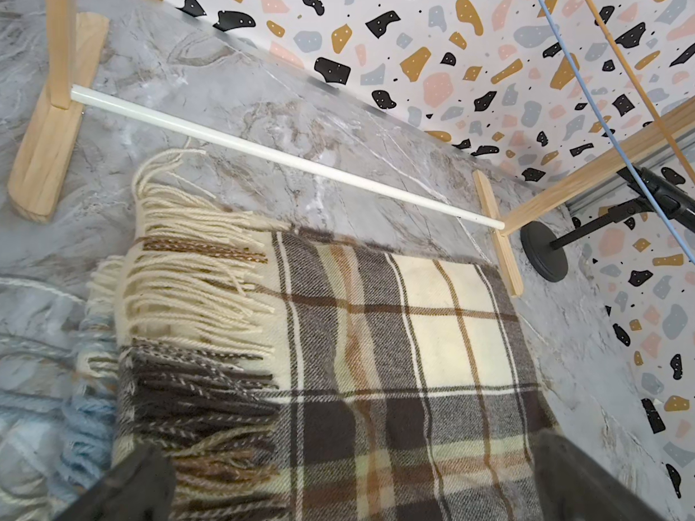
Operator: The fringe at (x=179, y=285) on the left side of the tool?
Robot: yes
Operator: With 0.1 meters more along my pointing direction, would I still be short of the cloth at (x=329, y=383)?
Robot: yes
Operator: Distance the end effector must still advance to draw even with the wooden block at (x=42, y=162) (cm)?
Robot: About 21.9 centimeters along the axis.
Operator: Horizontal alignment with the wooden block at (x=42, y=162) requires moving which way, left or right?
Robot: That's left.
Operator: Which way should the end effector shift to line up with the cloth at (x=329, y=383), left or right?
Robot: Left, no doubt.
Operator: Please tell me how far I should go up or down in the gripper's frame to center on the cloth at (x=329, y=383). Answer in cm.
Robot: The gripper's vertical error to the cloth at (x=329, y=383), expressed in its own frame, is 14.1 centimeters down.
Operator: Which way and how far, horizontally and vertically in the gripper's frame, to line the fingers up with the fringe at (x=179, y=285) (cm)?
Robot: It's 12.4 centimeters to the left and 5.7 centimeters down.
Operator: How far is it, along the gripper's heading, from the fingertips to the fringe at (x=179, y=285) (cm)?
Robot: Around 16.4 centimeters to go.
